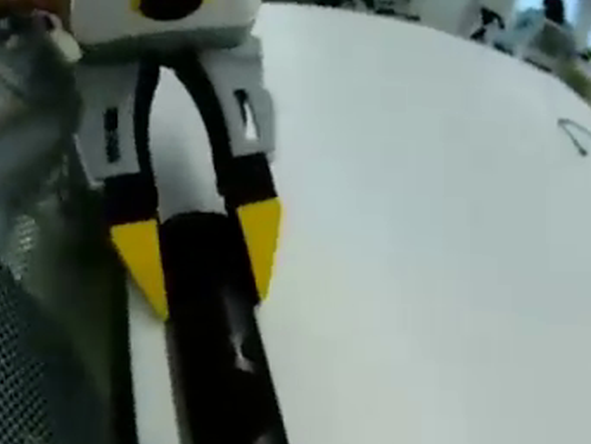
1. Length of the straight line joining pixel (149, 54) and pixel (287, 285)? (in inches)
around 5.3 inches
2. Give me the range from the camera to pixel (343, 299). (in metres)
around 0.186 metres
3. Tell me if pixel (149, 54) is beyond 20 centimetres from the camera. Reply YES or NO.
NO
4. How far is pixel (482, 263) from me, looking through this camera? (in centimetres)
around 22.6 centimetres
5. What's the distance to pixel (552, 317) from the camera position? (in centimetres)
around 20.7 centimetres
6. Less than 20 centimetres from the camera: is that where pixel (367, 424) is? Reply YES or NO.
YES
